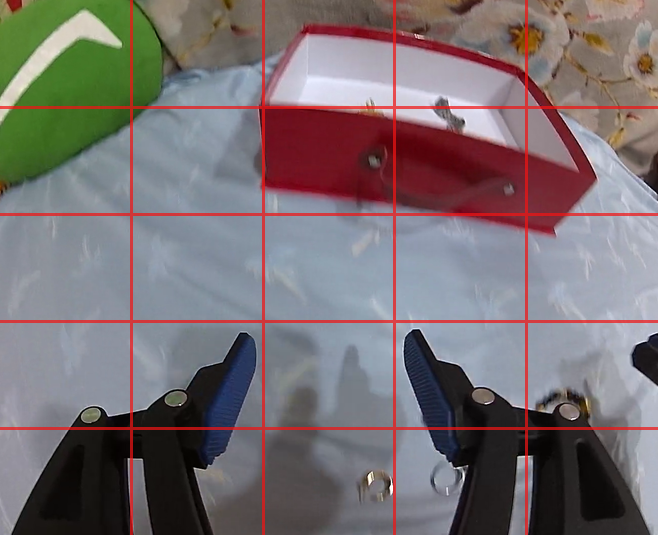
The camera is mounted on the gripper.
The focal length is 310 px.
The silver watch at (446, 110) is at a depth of 36.4 cm.
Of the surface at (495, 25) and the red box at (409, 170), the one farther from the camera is the surface at (495, 25).
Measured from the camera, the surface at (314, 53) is 36.8 cm away.
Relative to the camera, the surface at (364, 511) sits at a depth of 13.5 cm.
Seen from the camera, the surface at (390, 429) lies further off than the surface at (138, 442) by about 10.4 cm.
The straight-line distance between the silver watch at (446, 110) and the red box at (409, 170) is 19.7 cm.
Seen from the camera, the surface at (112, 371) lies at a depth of 16.4 cm.
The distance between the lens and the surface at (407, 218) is 27.6 cm.
